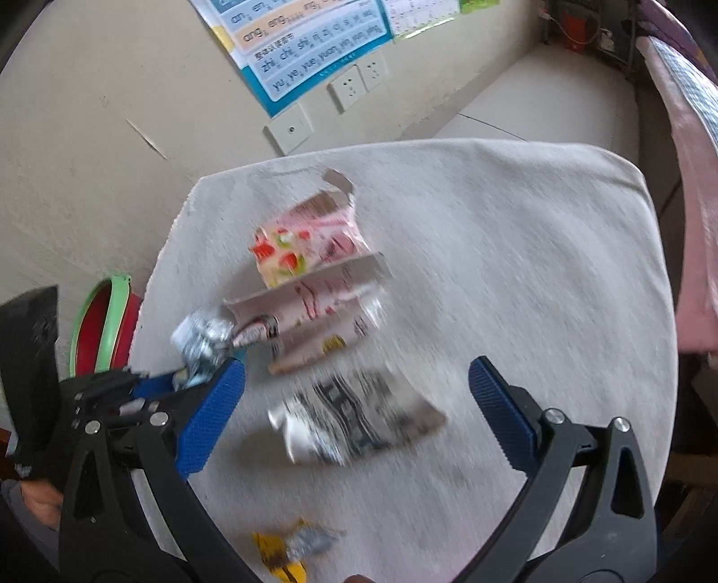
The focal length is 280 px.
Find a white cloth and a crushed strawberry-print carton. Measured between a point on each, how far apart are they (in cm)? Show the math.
White cloth: pixel (524, 256), depth ≈ 16.4 cm
Crushed strawberry-print carton: pixel (315, 233), depth ≈ 18.0 cm
Gap in the image plane ≈ 14.4 cm
Depth gap = 18.0 − 16.4 = 1.6 cm
Straight-line distance = √(gap in the image plane² + depth gap²) = √(14.4² + 1.6²) = 14.5 cm
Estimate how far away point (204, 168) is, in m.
0.421
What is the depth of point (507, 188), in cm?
18.5
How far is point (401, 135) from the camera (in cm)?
74.7
